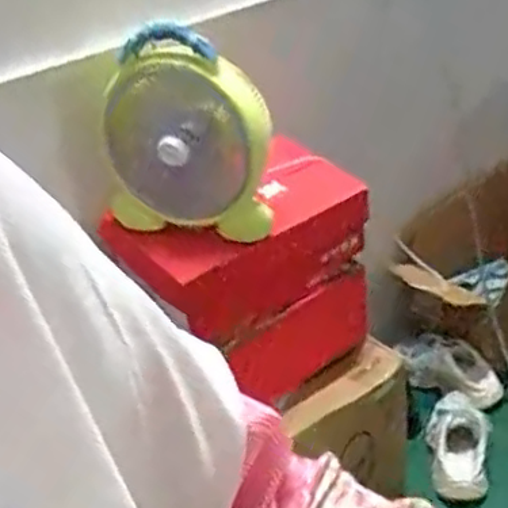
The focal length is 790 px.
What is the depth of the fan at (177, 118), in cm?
102.1
